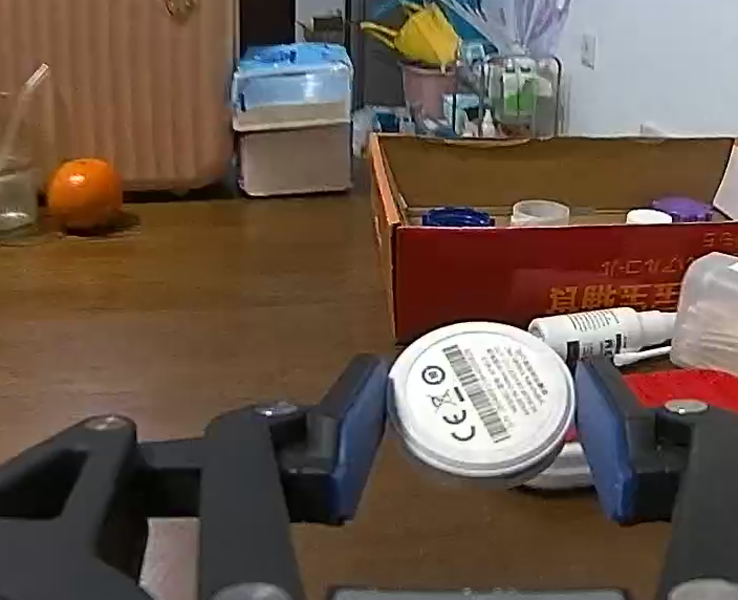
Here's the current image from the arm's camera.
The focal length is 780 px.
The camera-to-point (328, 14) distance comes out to 461.7 cm.
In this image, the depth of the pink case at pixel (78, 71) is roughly 61.0 cm.
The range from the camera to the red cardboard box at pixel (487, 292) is 43.0 cm.
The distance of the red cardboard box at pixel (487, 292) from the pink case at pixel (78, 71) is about 40.4 cm.
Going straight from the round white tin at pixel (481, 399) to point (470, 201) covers 50.9 cm.
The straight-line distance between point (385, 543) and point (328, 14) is 470.7 cm.
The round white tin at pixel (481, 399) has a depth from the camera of 13.8 cm.
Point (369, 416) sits 12.6 cm from the camera.
